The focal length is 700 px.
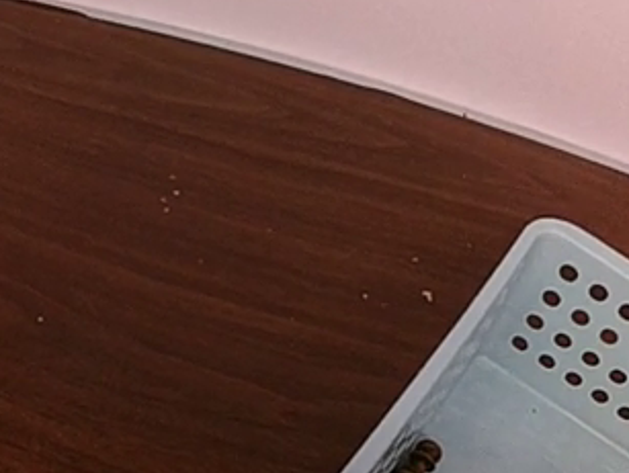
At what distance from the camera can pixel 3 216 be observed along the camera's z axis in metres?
0.319

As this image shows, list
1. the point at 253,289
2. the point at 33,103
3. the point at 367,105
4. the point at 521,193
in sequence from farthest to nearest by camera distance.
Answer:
the point at 367,105, the point at 521,193, the point at 33,103, the point at 253,289

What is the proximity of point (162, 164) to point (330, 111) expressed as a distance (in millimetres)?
116

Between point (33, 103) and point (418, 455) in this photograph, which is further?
point (33, 103)

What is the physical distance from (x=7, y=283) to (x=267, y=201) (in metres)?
0.138

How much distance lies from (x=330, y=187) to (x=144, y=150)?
0.103m

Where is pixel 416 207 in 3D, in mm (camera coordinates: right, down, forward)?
(56, -16, 380)

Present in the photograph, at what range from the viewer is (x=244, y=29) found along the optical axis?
47.9cm

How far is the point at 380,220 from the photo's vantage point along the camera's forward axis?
0.367 meters

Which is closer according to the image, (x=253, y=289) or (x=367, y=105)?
(x=253, y=289)

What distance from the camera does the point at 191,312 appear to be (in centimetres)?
30.4

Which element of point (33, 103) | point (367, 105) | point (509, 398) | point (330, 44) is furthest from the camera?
point (330, 44)

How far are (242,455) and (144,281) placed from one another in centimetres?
9.4

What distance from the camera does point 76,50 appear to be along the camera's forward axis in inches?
16.66

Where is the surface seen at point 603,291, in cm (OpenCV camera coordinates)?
(11.6, 2.2, 26.2)

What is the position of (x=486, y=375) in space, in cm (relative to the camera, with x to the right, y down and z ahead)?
(7.8, 6.3, 30.5)

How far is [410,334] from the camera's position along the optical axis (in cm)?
31.9

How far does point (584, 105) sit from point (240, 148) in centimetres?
25.0

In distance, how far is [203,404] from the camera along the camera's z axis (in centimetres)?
27.4

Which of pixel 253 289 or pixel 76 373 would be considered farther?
pixel 253 289

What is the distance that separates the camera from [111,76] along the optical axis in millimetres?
410

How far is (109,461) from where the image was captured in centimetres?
24.9
